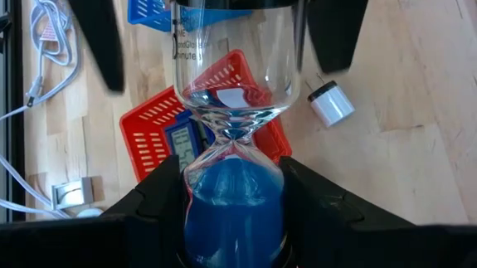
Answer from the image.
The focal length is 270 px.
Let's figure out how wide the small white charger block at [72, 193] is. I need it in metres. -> about 0.032 m
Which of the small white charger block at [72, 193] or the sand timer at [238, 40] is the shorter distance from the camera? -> the sand timer
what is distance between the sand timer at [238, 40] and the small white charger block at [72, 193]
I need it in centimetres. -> about 36.3 cm
